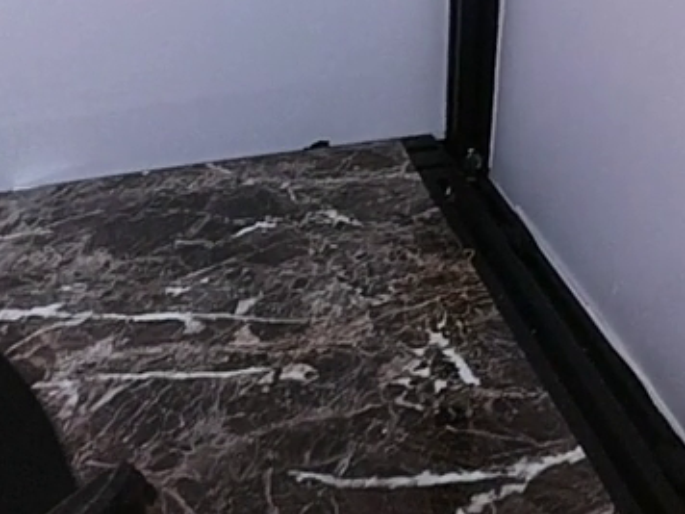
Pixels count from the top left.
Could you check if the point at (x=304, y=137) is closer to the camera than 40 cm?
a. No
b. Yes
a.
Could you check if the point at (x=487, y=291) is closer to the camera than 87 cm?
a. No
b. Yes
b.
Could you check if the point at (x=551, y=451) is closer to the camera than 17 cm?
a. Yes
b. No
b.
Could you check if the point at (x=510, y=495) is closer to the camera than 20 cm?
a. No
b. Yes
a.
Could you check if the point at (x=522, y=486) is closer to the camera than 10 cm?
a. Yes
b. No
b.
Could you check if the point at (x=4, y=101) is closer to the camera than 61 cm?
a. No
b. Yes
b.
